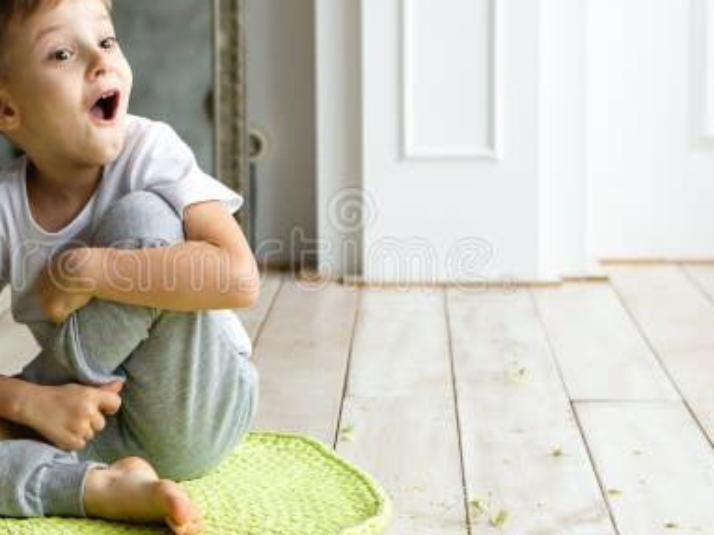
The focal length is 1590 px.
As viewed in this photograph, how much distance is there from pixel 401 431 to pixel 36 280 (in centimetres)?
55

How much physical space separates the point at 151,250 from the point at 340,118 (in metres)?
1.61

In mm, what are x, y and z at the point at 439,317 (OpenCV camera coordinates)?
(139, 86, 2726)

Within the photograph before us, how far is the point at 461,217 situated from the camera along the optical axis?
306cm

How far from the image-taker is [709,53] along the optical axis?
10.6 ft

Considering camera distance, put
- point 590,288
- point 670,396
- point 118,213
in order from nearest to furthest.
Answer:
point 118,213, point 670,396, point 590,288

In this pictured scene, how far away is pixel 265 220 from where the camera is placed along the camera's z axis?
3291 mm

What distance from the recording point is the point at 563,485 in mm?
1753

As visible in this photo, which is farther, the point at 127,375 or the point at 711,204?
the point at 711,204

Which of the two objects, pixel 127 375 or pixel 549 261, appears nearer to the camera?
pixel 127 375

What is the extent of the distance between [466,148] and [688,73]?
534 millimetres

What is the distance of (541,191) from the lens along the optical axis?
308 cm

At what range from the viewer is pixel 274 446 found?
1.86 metres

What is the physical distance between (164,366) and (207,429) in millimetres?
90

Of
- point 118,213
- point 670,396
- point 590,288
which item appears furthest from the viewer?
point 590,288

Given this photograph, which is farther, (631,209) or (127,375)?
(631,209)

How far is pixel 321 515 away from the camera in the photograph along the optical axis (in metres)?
1.59

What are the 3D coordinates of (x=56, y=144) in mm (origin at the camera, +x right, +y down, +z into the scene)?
(-309, -127, 1618)

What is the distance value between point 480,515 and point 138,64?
1.68m

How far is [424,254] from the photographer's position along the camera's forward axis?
3.07 m

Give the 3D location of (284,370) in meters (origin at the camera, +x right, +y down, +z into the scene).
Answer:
(-0.11, 0.15, 2.33)

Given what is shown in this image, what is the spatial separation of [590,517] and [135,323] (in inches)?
19.8

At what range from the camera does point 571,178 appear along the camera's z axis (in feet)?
10.2
